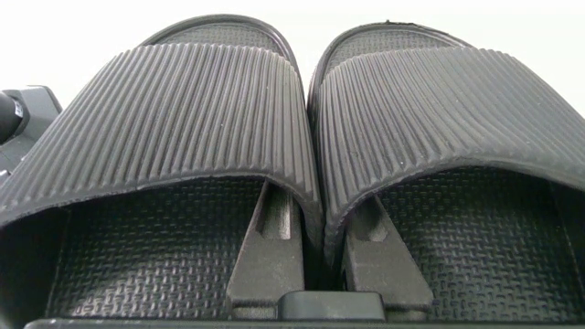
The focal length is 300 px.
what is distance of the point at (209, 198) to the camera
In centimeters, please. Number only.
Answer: 10.2
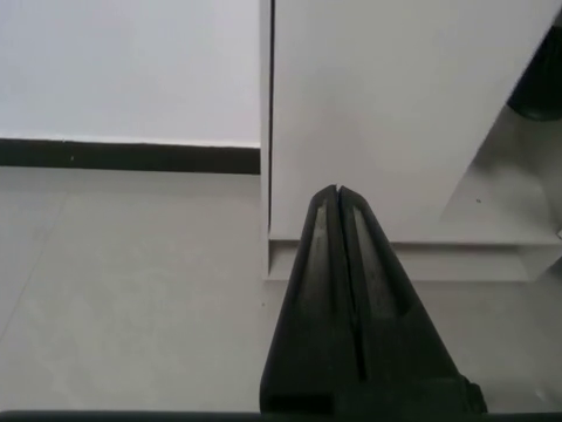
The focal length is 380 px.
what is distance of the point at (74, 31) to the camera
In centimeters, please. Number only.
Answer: 50.0
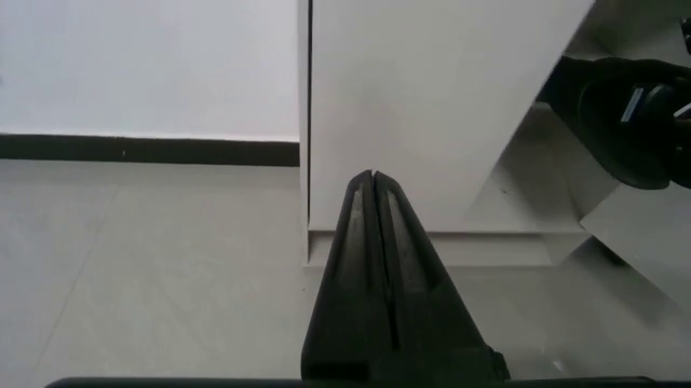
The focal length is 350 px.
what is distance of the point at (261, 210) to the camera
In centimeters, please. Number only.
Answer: 58.5
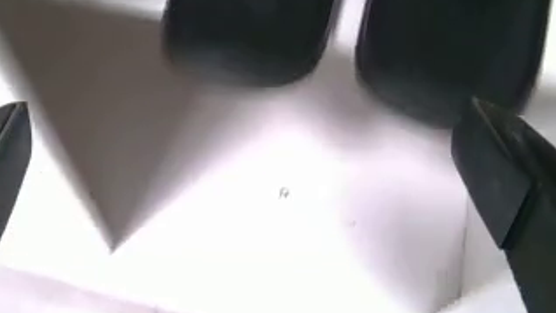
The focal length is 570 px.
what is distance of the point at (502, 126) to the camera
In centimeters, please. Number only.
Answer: 11.6
